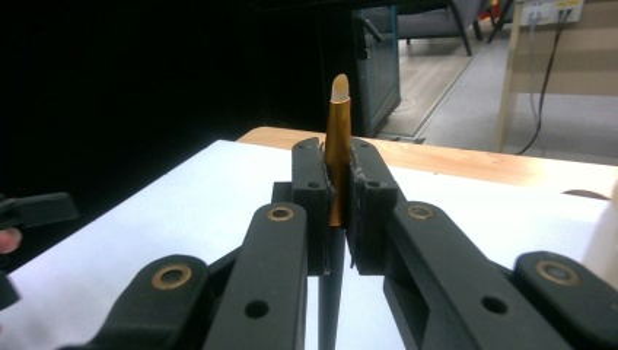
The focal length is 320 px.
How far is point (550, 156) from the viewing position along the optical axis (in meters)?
1.52

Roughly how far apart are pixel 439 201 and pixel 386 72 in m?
1.65

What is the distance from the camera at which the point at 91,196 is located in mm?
1034

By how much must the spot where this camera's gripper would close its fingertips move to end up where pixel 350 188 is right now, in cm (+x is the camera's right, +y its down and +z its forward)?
(0.4, -0.2, -1.4)

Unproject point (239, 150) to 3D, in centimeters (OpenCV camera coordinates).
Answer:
(-11.9, -4.1, 54.9)

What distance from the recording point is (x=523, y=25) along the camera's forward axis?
3.937 feet

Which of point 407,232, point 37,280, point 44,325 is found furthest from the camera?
point 37,280

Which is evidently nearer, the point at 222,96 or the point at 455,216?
the point at 455,216

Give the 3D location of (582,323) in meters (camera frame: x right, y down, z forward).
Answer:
(0.042, 0.023, 0.049)

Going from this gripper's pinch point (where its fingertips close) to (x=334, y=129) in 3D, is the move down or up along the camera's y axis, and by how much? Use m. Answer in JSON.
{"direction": "up", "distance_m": 0.021}

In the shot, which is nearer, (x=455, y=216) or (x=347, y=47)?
(x=455, y=216)

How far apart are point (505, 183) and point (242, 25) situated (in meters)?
1.26

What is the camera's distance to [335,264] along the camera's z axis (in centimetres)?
11.4

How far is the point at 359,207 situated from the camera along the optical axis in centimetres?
8.6

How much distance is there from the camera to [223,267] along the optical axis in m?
0.07

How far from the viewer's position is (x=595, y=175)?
365 millimetres

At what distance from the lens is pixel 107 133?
1.04 metres

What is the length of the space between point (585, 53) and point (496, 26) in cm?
243.0

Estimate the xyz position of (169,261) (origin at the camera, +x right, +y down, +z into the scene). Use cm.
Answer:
(-2.8, 1.7, 6.3)

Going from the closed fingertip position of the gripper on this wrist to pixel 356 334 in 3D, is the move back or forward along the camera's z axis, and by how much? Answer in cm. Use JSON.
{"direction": "forward", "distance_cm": 13.3}

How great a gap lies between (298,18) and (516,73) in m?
0.92

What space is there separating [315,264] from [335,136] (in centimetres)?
4.0

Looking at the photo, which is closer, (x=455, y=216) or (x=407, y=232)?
(x=407, y=232)

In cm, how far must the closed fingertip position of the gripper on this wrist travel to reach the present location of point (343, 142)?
2.1

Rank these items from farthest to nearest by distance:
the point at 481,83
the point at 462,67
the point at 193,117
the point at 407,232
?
the point at 462,67 → the point at 481,83 → the point at 193,117 → the point at 407,232

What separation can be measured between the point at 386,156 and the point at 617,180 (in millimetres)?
264

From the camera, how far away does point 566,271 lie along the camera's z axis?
0.06 m
